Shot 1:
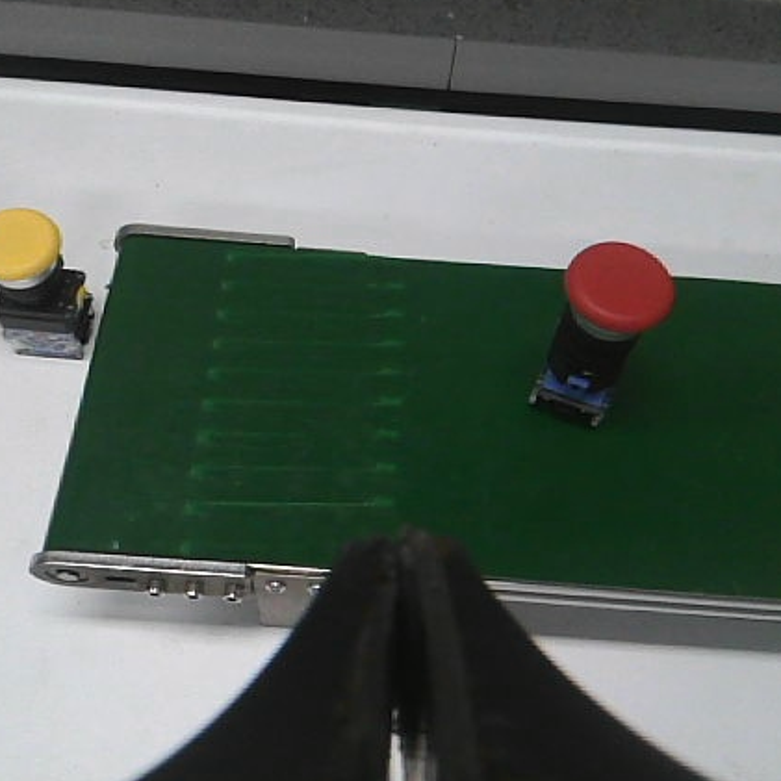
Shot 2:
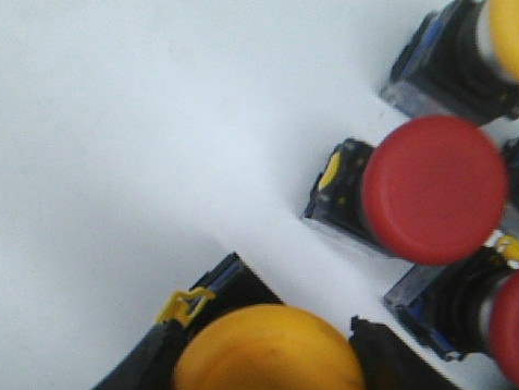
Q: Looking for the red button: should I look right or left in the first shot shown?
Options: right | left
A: right
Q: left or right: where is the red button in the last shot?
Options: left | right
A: right
